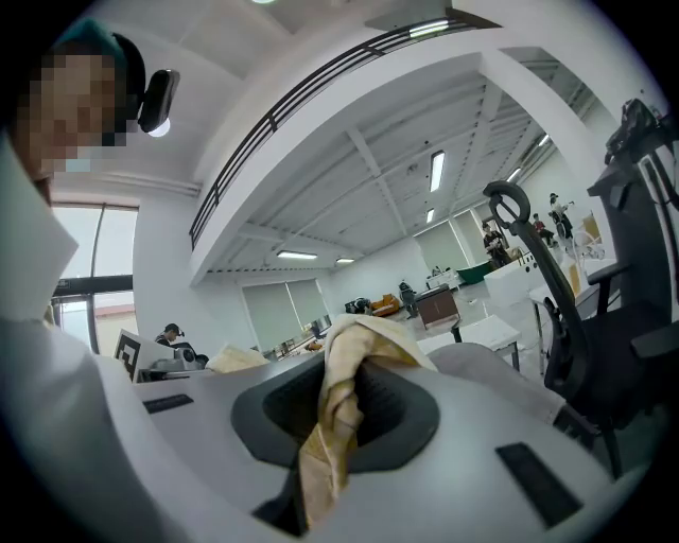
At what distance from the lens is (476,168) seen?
2.644 meters

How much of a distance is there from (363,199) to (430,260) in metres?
3.695

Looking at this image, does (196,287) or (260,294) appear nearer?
(196,287)

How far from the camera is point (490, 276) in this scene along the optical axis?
2.528 m

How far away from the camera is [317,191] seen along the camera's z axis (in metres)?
2.208

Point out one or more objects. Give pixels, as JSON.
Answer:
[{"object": "bright window", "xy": [96, 245]}]

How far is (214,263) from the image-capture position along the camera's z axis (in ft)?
9.391

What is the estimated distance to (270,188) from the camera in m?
1.482

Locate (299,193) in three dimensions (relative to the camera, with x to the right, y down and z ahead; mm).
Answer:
(-582, -1131, 2112)

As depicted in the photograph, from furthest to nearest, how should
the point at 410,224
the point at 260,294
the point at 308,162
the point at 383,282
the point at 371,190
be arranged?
the point at 383,282, the point at 410,224, the point at 260,294, the point at 371,190, the point at 308,162

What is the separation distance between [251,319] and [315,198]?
3.268 meters

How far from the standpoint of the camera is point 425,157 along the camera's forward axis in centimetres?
212.7

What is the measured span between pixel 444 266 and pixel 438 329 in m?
3.008

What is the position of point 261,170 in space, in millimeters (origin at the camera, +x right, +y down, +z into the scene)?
(-785, -1021, 1342)

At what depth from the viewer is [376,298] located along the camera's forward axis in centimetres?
575.7

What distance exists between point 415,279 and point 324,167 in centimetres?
463.5

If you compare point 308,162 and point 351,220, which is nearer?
point 308,162

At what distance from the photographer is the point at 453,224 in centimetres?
479.3
